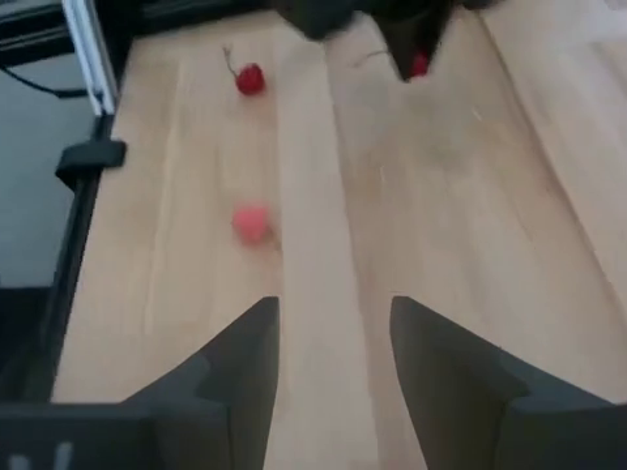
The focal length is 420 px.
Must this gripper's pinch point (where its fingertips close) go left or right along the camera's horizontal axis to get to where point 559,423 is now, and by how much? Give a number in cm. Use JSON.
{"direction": "right", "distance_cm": 2.1}

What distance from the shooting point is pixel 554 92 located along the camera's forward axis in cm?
31.5

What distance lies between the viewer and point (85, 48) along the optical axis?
373 mm

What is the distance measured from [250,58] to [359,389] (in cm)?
30.9

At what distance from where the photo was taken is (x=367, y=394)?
22.9 centimetres

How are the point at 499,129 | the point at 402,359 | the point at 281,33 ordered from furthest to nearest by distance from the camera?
the point at 281,33
the point at 499,129
the point at 402,359

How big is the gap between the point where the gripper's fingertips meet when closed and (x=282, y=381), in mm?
148

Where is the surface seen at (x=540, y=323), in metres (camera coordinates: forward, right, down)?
(0.234, 0.124, 0.048)

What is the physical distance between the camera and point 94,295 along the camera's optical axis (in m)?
0.29

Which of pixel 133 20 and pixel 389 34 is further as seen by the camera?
pixel 133 20

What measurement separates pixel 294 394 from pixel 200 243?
4.89 inches

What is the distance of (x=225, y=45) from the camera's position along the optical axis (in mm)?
410

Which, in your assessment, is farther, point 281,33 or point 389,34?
point 281,33

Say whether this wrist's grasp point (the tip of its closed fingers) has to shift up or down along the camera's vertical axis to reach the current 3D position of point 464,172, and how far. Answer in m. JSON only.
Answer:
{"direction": "up", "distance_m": 0.061}

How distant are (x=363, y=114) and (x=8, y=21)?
41.3 centimetres

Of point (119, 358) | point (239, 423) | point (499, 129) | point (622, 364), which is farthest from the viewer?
point (499, 129)

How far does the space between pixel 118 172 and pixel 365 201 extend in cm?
20.6

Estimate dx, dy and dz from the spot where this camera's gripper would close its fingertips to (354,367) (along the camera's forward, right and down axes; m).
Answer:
(0.128, 0.016, 0.055)

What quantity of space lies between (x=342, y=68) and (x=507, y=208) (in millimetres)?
184

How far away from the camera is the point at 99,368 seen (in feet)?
0.86

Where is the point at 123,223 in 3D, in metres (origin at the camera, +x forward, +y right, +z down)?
(0.317, -0.144, -0.008)

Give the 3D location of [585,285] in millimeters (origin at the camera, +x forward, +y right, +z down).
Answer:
(240, 153, 28)

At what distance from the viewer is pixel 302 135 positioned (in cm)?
33.3

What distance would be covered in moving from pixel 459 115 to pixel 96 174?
0.963ft

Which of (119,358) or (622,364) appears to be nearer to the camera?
(622,364)

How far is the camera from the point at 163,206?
0.32 metres

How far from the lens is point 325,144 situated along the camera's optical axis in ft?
1.06
